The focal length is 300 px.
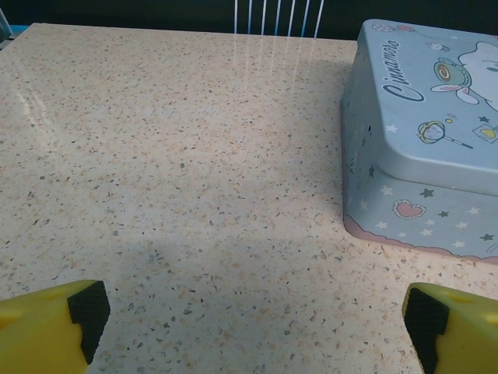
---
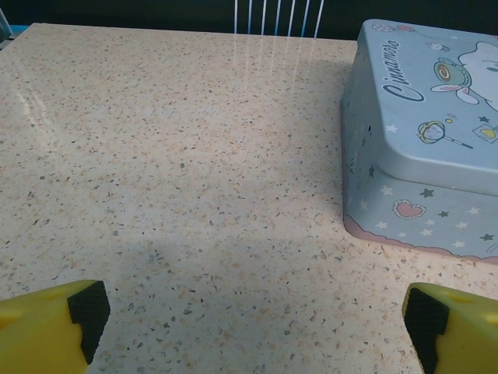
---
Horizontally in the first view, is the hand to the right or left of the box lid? left
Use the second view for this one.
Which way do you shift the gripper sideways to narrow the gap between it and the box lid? right
